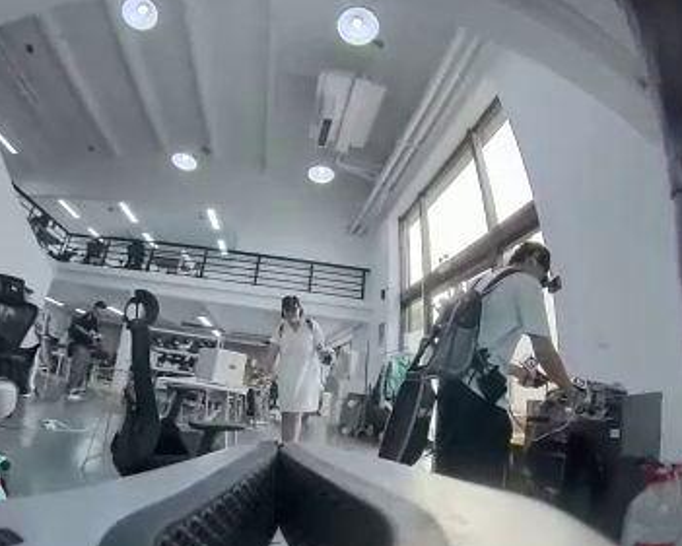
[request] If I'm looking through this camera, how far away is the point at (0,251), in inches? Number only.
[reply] 99.9
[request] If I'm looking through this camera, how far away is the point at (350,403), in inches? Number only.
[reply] 216.9
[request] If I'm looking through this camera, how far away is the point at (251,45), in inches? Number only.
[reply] 174.3
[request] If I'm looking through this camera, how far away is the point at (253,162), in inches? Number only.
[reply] 278.1
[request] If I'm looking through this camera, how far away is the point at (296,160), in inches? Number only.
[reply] 268.8
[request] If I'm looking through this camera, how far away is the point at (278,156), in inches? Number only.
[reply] 265.5
